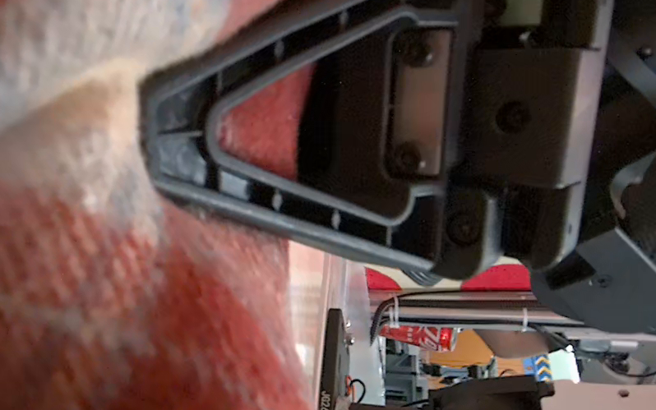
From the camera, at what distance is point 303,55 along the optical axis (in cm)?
9.5

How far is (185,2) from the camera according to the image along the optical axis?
6.2cm

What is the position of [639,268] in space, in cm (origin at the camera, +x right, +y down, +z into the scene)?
(8.5, 1.7, 19.1)

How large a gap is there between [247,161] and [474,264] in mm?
55

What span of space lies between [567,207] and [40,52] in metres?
0.114

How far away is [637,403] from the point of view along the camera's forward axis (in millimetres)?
389

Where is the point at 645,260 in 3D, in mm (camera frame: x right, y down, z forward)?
(86, 15, 190)

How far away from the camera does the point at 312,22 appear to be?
99mm

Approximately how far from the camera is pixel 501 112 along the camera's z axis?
13.1 centimetres

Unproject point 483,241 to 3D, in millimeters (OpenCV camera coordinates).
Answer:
(29, 7, 124)

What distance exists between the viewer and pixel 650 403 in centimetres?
38.7

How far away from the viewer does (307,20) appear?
89 mm

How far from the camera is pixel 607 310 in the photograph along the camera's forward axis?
20.1 cm

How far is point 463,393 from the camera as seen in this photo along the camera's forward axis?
1.416 ft
